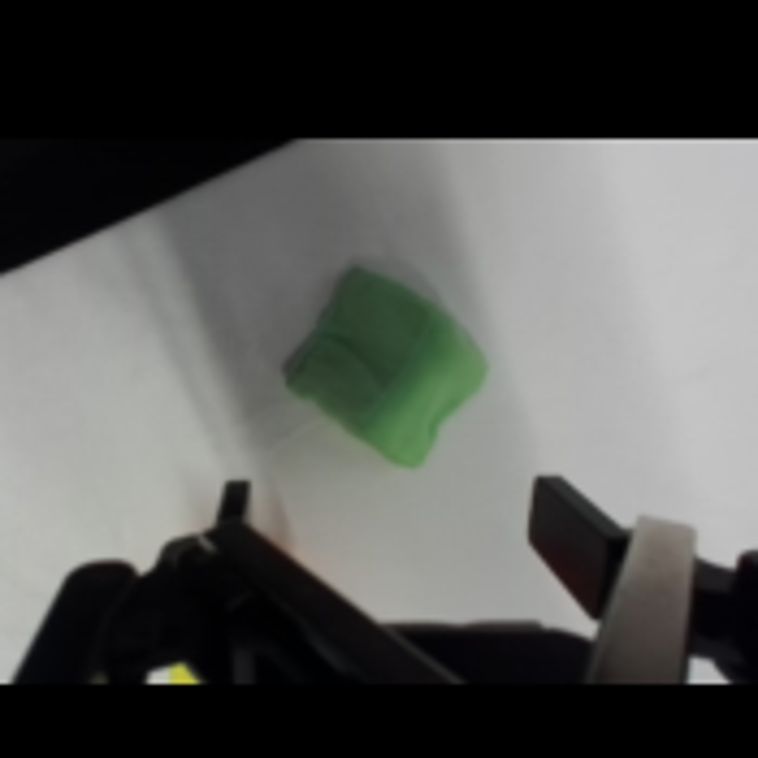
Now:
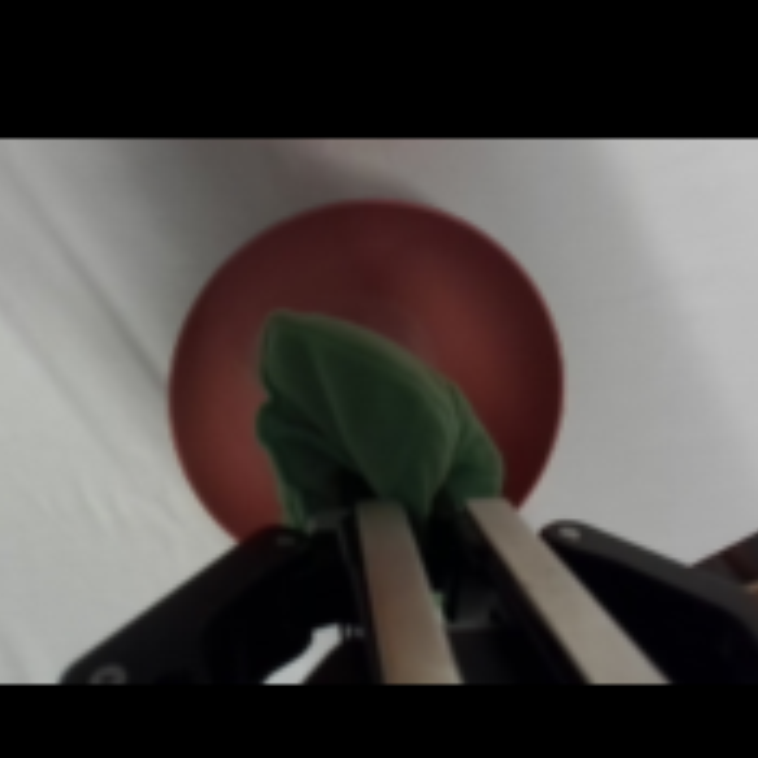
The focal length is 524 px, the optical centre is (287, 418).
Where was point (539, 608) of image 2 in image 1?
on the gripper
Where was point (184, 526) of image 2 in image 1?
out of view
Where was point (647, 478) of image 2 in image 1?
out of view
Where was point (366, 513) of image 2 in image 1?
on the gripper
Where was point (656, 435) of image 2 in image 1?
out of view
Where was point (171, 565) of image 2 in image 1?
out of view
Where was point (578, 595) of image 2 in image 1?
on the gripper
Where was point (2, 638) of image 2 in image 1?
out of view
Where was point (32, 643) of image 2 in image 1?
out of view
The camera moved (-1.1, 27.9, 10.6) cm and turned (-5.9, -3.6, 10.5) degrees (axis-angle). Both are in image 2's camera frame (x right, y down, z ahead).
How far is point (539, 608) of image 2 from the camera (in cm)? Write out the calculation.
In image 1: it moves with the camera, so can't triangulate
Estimated depth ≈ 8.1 cm
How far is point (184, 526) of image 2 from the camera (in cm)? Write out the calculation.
In image 1: out of view, so can't triangulate
Estimated depth ≈ 31.2 cm
